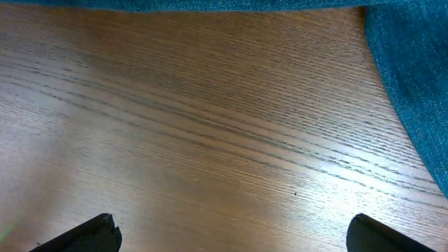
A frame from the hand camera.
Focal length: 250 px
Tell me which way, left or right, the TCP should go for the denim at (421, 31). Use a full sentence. In the photo, the denim at (421, 31) is found to the right of the gripper.
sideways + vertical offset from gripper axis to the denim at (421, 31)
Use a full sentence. The in-plane displacement from the gripper axis to the denim at (421, 31) amounts to 99 mm to the right and 68 mm up.
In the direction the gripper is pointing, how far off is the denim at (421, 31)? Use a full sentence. Counting only the direction the gripper points, the denim at (421, 31) is ahead of the jaw tips by 69 mm.
